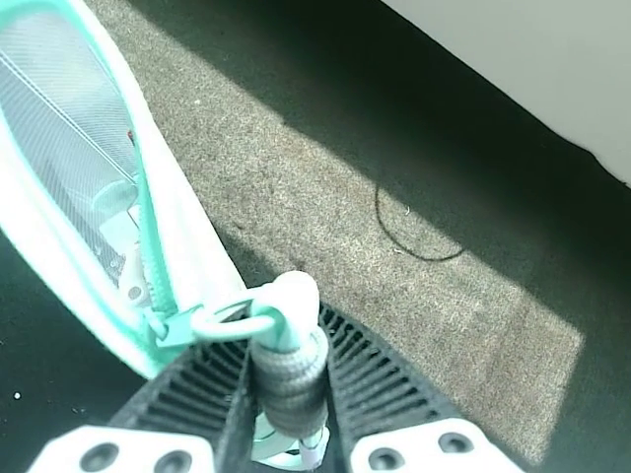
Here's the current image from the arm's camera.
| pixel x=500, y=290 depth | 37cm |
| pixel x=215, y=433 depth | 8cm |
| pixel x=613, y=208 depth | 42cm |
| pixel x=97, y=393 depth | 28cm |
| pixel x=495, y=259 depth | 37cm |
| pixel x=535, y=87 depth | 41cm |
